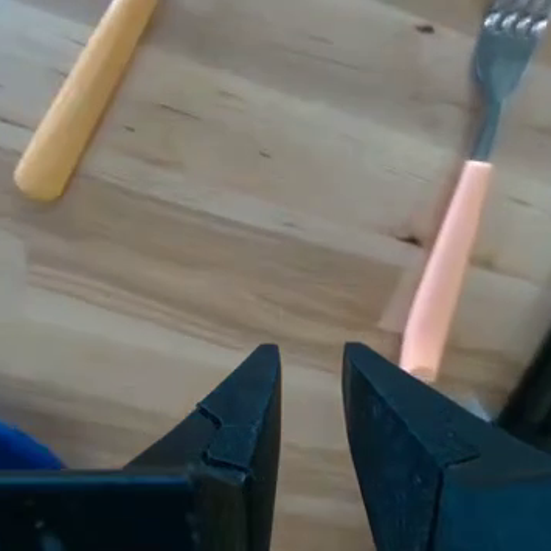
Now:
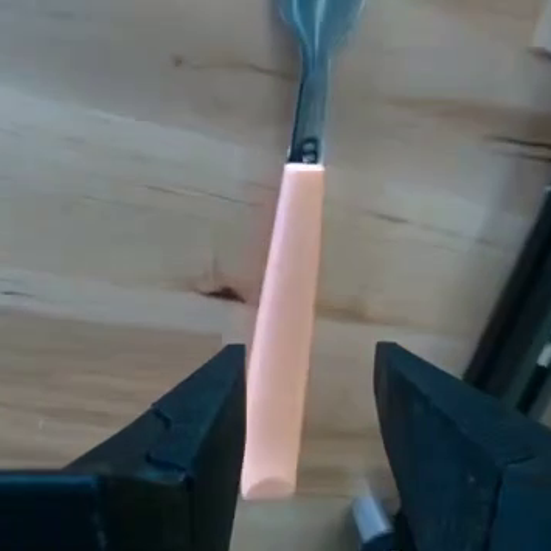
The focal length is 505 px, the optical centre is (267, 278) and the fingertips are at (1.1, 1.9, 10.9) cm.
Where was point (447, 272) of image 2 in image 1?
out of view
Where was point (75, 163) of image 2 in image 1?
[343, 150]
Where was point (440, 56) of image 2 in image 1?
out of view
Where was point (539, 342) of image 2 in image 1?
out of view
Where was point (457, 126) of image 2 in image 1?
out of view
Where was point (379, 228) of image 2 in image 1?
[514, 208]
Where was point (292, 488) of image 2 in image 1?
[434, 378]
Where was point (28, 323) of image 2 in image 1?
[293, 245]
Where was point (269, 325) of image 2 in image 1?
[435, 269]
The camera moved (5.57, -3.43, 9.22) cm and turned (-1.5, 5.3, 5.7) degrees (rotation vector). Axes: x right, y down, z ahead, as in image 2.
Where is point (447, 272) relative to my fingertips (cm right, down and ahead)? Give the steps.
Same point in image 1: out of view, so can't triangulate
Estimated depth ~ 16.0 cm
Right of the camera = (x - centre x) * depth / focal length = (447 - 267) * 16.0 / 505 = 5.7 cm
Down from the camera = (y - centre y) * depth / focal length = (272 - 278) * 16.0 / 505 = -0.2 cm
Offset = (right, down, depth) - fingertips = (5.7, -0.2, 16.0) - (1.1, 1.9, 10.9) = (4.6, -2.1, 5.1) cm
Between the fingers? no
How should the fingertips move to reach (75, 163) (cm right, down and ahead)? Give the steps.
Same point in image 1: (343, 150)
Lens distortion: small
With the camera's turn undone = (343, 150) rotated by (1.5, -5.3, -5.7) degrees = (283, 132)
Shift in x = 283 - 75 = 208 px
Pixels from centre = 283 - 267 = 16 px
Depth = (focal length * move right - pixels from centre * move ahead) / shift = (505 * 5.57 - 16 * 9.22) / 208 = (2812.85 - 147.52) / 208 = 2665.33 / 208 = 12.8 cm
Right of the camera = (x - centre x) * depth / focal length = (75 - 267) * 12.8 / 505 = -4.9 cm
Down from the camera = (y - centre y) * depth / focal length = (163 - 278) * 12.8 / 505 = -2.9 cm
Offset = (right, down, depth) - fingertips = (-4.9, -2.9, 12.8) - (1.1, 1.9, 10.9) = (-6.0, -4.8, 1.9) cm
Between the fingers? no
